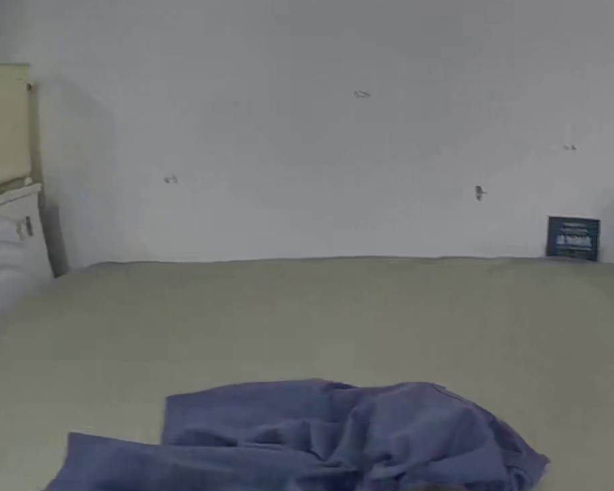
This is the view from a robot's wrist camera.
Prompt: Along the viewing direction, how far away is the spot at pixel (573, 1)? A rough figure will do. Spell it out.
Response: Eight hundred one millimetres

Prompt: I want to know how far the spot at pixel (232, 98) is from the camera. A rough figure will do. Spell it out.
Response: One thousand one hundred forty-two millimetres

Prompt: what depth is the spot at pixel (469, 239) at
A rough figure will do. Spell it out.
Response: One thousand forty-seven millimetres

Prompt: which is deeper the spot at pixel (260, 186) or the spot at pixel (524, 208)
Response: The spot at pixel (260, 186)

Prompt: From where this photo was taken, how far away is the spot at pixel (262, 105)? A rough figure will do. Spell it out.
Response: One thousand one hundred twenty-three millimetres

